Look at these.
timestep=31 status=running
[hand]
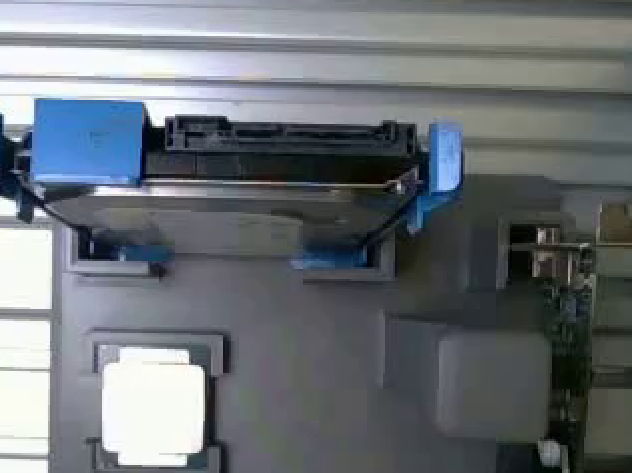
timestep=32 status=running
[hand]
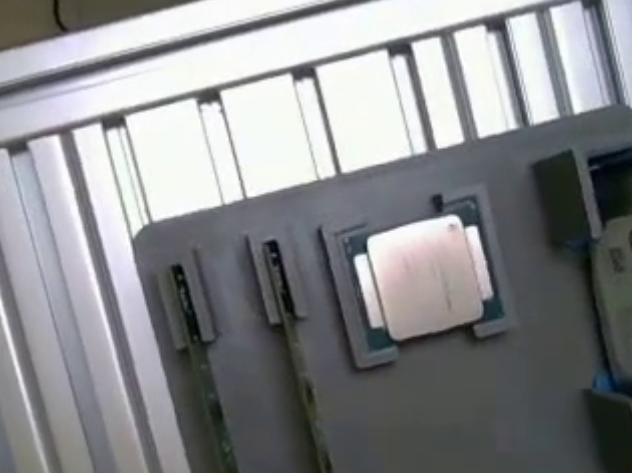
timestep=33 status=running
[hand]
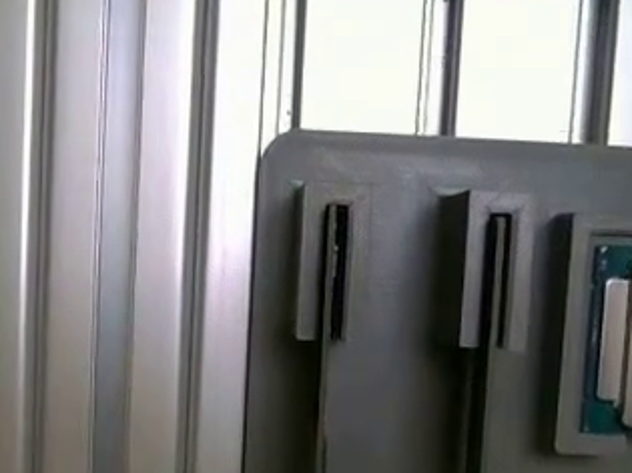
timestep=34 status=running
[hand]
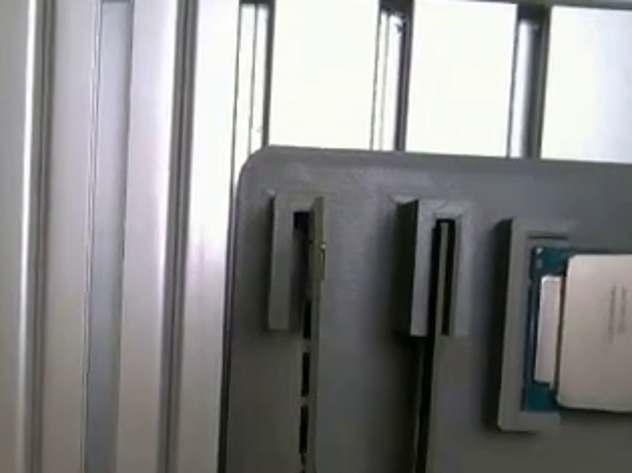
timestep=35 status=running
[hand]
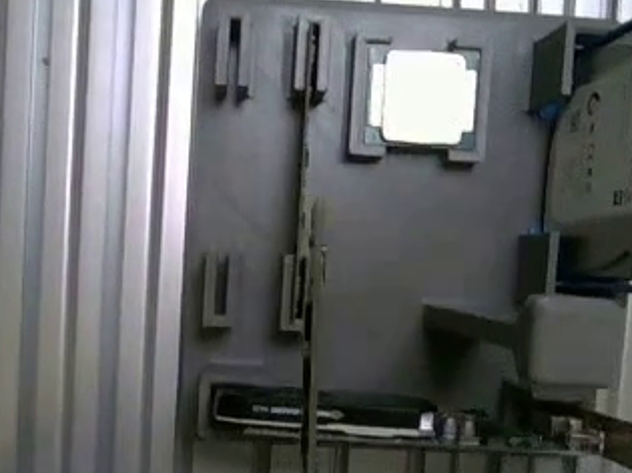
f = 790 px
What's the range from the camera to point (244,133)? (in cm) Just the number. 38.7
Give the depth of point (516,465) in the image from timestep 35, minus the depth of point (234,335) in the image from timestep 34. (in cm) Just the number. 18.1
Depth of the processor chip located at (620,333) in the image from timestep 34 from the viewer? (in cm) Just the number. 21.6
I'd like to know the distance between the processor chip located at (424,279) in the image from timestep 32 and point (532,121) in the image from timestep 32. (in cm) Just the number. 8.3
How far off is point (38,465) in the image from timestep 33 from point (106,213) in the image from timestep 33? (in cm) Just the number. 6.8
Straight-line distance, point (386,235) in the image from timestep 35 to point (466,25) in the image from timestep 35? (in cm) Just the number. 10.8
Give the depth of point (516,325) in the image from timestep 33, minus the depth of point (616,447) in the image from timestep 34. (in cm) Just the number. -5.1
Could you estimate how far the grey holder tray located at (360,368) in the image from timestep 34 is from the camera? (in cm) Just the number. 22.2
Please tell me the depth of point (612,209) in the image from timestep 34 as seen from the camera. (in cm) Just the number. 23.3
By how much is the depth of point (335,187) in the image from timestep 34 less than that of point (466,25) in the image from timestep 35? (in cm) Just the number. 17.8
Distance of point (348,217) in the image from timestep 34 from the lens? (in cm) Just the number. 22.4
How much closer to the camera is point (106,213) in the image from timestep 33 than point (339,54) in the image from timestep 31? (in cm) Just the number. 15.5
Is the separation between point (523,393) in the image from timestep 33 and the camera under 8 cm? No
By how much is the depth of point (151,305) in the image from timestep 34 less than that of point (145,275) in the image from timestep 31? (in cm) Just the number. 8.3
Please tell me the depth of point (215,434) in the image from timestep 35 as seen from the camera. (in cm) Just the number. 33.8
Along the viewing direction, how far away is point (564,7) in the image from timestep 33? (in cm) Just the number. 21.5
